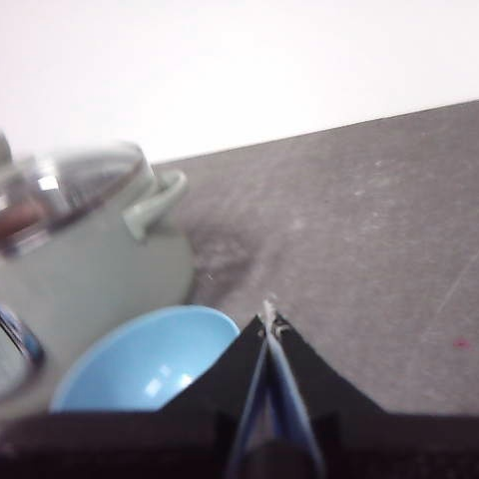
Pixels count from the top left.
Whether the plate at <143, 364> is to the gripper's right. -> no
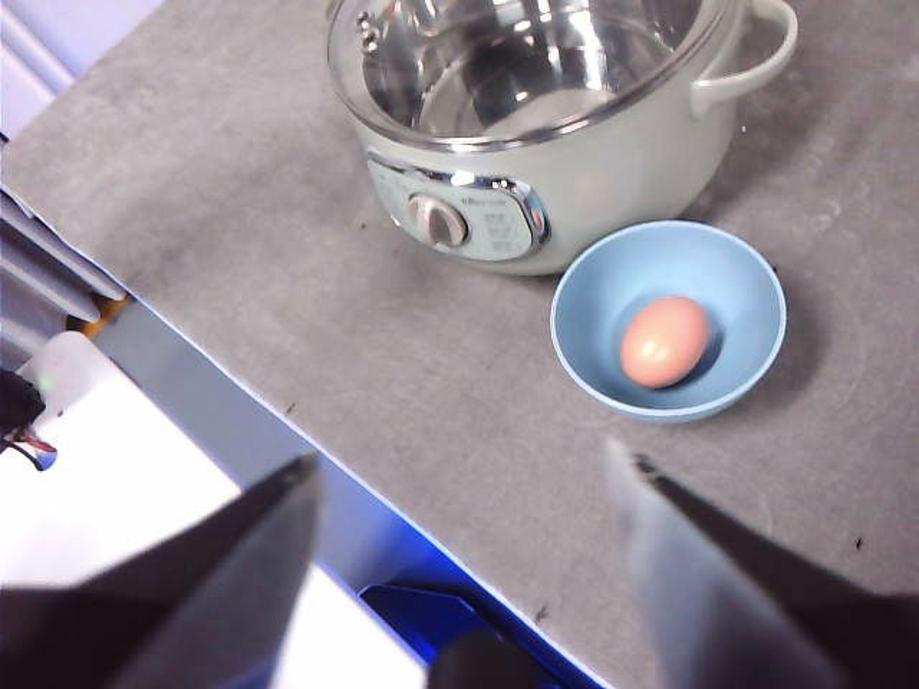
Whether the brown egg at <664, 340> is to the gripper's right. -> yes
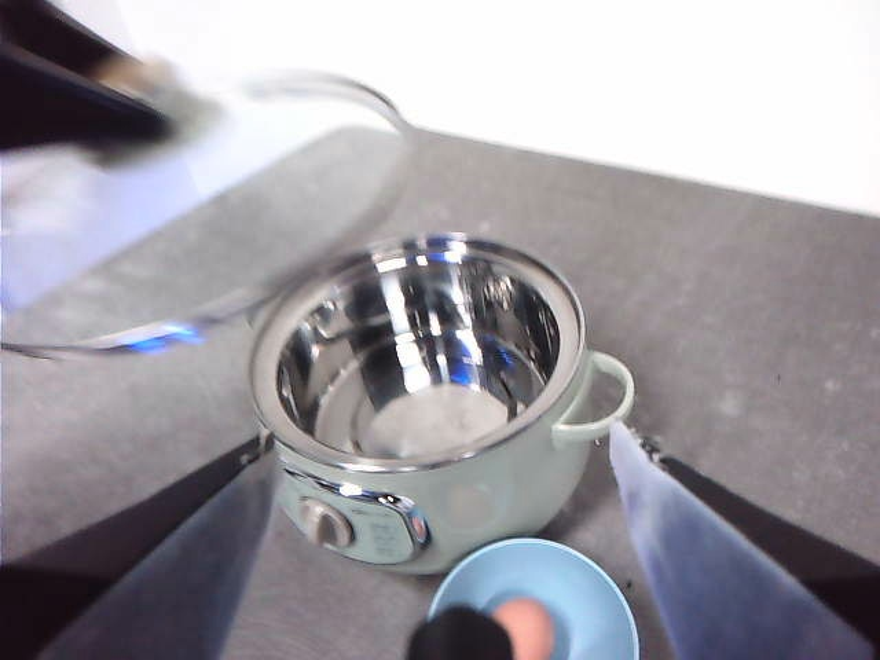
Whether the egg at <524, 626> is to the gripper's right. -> yes
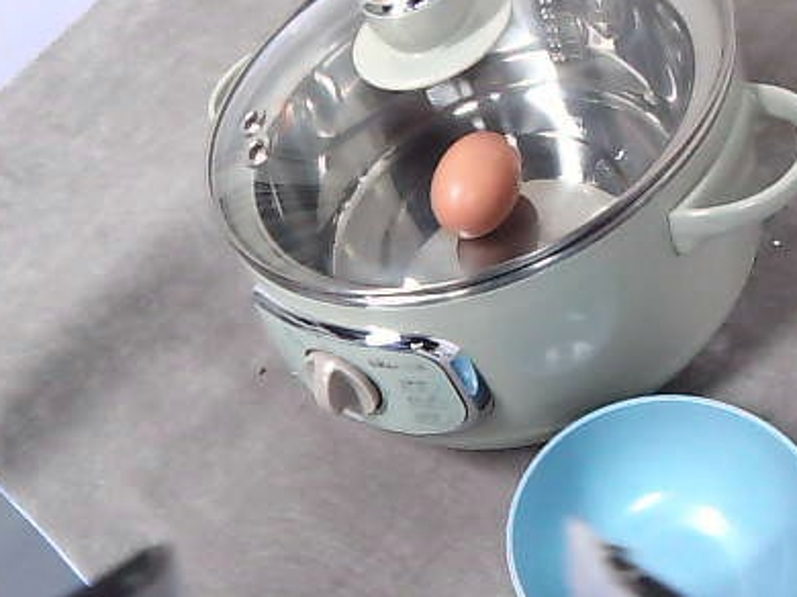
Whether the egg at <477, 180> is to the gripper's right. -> yes
